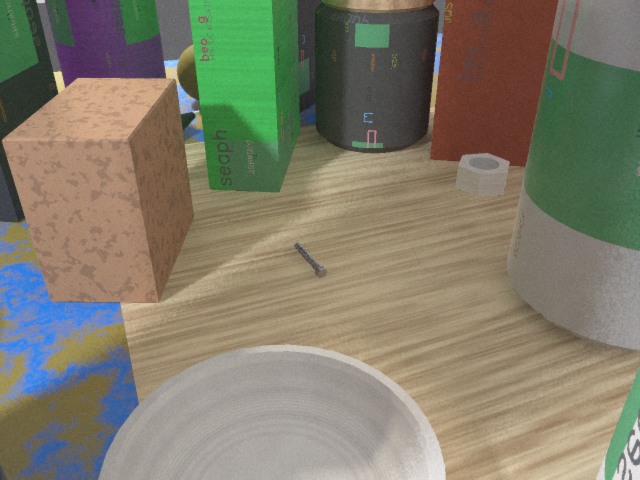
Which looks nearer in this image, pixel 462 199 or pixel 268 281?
pixel 268 281

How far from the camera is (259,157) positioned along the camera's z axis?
1.036ft

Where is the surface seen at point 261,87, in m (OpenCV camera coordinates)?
(-0.029, -0.075, 0.295)

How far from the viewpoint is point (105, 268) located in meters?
0.235

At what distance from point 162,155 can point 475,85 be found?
7.20 inches

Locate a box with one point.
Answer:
(105, 188)

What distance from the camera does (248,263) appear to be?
0.881ft

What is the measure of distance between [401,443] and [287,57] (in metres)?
0.229

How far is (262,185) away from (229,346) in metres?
0.124

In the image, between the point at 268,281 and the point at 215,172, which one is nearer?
the point at 268,281

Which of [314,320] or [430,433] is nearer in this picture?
[430,433]

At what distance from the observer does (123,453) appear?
0.158 meters

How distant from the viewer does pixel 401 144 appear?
0.365 metres

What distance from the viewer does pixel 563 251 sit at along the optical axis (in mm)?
211

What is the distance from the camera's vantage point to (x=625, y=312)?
0.205 m

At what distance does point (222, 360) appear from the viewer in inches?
7.27

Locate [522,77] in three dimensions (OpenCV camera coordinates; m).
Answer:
(0.111, -0.089, 0.327)

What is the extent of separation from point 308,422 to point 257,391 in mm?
19
